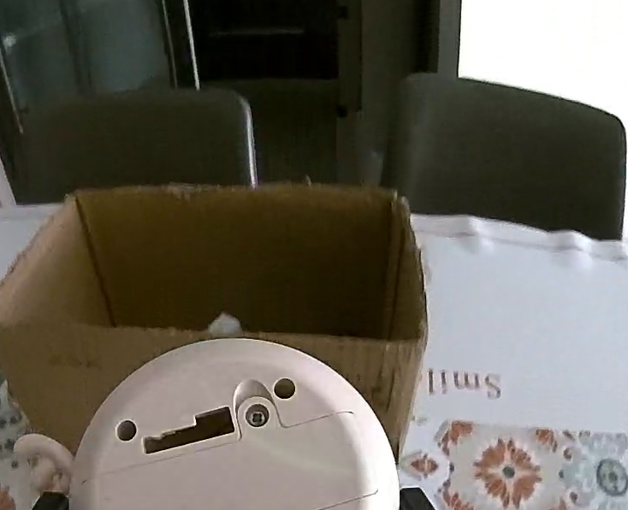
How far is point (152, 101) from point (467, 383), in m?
0.528m
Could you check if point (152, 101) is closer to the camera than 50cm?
nope
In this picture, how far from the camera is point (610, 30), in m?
1.163m
